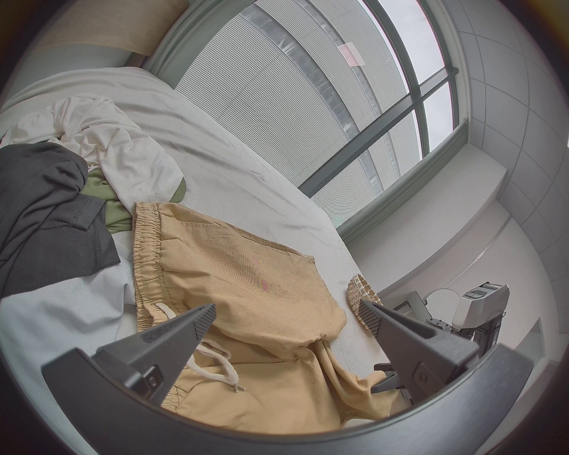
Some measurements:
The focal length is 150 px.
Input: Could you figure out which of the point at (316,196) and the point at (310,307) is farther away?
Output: The point at (316,196).
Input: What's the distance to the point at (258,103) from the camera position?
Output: 87.1 centimetres.
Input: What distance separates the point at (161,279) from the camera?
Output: 11.9 centimetres.
